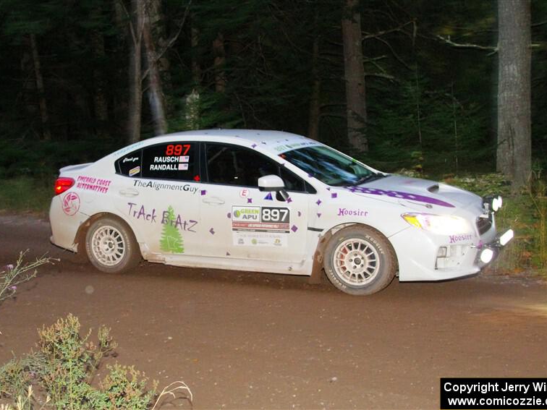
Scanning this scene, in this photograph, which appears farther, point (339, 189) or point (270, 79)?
point (270, 79)

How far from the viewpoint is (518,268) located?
31.0 ft

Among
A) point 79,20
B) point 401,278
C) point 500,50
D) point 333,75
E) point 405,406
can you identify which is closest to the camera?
point 405,406

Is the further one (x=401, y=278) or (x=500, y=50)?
(x=500, y=50)

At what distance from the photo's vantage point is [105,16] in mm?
20244

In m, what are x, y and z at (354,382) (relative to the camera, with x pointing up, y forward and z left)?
(-1.32, 5.99, -0.60)

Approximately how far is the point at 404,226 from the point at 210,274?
109 inches

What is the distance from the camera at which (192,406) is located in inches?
222

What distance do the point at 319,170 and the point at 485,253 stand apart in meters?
2.08

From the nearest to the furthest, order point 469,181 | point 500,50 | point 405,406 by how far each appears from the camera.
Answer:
point 405,406 < point 469,181 < point 500,50

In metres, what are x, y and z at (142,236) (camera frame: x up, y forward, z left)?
(-0.37, 9.64, 1.58)

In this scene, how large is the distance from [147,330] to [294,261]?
6.46 feet

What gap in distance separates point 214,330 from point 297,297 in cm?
141

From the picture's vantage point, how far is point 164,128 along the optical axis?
630 inches

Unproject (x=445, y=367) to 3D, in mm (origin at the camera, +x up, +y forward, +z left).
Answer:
(-1255, 6207, -1325)

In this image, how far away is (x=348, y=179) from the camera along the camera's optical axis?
923 cm

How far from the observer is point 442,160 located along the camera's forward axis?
51.0 ft

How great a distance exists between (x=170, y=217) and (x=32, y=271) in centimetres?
219

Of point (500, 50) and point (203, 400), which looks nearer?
point (203, 400)

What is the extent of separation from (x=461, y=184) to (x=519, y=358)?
515cm

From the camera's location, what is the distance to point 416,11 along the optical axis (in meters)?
23.6

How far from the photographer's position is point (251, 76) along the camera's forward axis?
22.9 m

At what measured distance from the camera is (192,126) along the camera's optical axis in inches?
624
